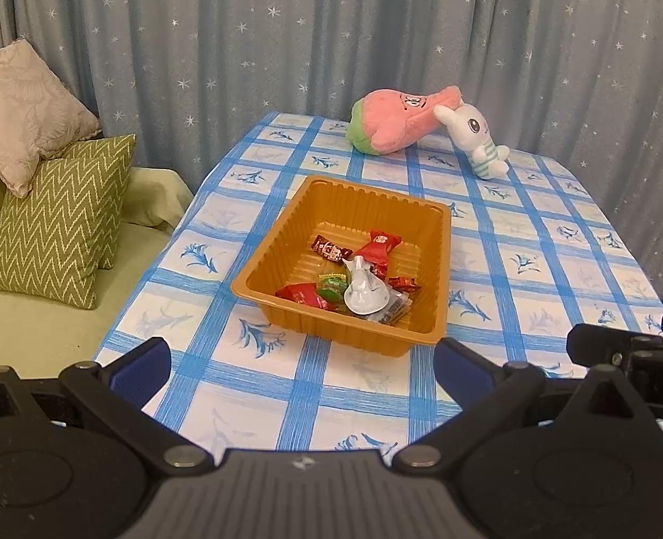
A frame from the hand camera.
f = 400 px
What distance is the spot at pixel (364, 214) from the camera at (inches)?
The spot at pixel (364, 214) sits about 23.0 in away.
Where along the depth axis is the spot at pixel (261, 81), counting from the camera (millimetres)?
974 mm.
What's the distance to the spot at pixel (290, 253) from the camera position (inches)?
Somewhere near 20.0 in.
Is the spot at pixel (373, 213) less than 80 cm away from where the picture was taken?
yes
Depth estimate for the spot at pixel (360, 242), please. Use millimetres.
Maybe 578 mm.
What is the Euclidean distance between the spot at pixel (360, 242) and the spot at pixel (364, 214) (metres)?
roughly 0.043 m
